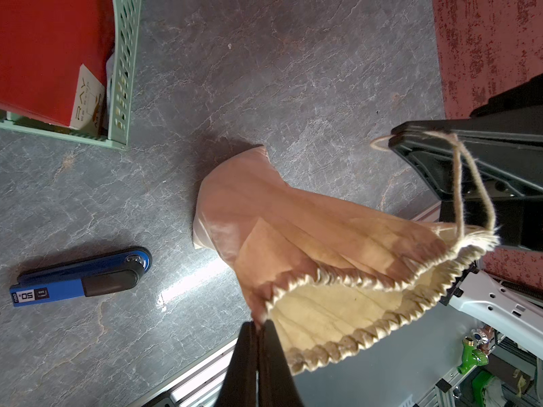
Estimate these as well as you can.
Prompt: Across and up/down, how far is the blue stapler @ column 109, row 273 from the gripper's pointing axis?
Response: Shift 18.6 cm left and 11.6 cm down.

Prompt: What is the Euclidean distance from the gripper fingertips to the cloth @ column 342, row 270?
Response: My estimate: 4.9 cm.

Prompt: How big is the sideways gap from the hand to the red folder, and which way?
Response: Something like 14.1 cm left.

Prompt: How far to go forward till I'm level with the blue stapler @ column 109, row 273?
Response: Around 15.6 cm to go.

